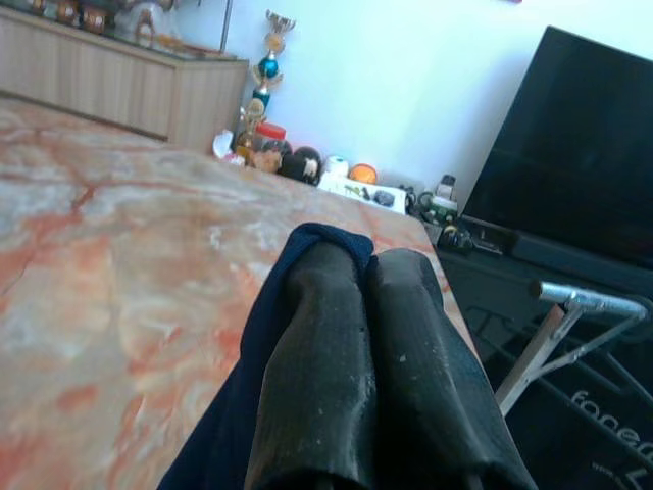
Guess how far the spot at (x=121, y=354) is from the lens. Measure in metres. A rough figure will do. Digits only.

0.31

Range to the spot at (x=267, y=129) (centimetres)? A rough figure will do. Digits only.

120

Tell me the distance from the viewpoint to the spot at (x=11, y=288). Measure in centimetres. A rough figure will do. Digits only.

34

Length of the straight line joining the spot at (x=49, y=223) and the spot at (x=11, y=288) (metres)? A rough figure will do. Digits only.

0.12

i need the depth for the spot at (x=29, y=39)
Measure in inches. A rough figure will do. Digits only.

32

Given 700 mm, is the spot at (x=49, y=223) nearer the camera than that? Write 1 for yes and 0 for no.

1

